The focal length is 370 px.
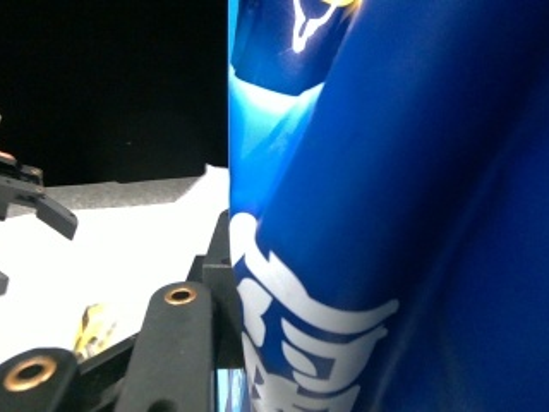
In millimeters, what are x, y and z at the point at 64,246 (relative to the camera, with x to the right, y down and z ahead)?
(-232, 44, 408)

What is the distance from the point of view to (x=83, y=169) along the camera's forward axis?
4.184ft

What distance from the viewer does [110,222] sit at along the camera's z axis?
44.5 centimetres

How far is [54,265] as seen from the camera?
388 mm

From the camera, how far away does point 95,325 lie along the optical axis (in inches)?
12.31

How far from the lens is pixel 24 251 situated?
395 mm

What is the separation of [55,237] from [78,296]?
0.297ft

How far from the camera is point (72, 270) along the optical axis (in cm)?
38.6

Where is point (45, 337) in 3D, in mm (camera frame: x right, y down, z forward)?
(-204, 117, 329)

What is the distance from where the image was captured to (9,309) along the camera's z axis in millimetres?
343

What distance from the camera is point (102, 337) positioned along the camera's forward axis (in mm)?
302

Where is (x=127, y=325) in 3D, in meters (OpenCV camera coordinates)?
(-0.124, 0.101, 0.312)

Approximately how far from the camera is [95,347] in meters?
0.293
